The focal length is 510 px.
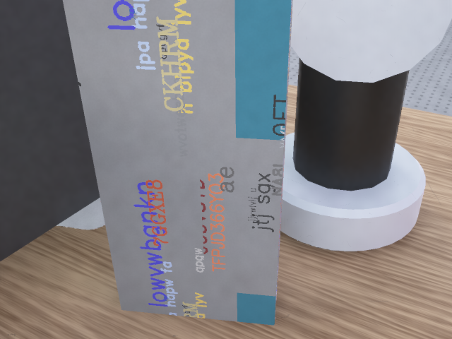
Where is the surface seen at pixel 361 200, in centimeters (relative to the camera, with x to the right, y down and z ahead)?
(8.6, 2.0, 32.4)

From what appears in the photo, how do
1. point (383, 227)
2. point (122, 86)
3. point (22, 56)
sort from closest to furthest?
point (122, 86) < point (22, 56) < point (383, 227)

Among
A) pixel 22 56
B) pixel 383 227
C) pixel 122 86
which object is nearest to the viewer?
pixel 122 86

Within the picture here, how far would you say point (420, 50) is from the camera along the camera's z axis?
260mm

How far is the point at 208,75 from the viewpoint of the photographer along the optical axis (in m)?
0.207

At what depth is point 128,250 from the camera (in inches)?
10.57

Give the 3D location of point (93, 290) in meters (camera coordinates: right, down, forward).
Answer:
(-0.081, 0.074, 0.310)

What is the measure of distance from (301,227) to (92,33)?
18.9cm

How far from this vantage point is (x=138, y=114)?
22.2 cm

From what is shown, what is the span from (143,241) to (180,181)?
0.045m

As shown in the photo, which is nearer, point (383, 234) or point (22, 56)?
point (22, 56)

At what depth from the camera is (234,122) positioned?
0.218 metres

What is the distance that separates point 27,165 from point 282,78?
197 millimetres

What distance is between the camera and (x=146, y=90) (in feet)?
0.706

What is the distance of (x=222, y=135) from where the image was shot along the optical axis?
22.2 cm

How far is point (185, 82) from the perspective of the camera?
21.1 cm

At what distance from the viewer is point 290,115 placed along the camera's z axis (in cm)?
50.1

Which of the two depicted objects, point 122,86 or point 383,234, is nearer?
point 122,86

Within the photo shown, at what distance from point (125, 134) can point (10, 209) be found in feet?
0.463

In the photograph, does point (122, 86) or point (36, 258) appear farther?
point (36, 258)

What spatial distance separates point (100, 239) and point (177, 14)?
0.200 meters

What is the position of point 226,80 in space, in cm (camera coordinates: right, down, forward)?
(0.0, -3.7, 20.8)

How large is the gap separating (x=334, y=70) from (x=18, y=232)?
0.227 metres
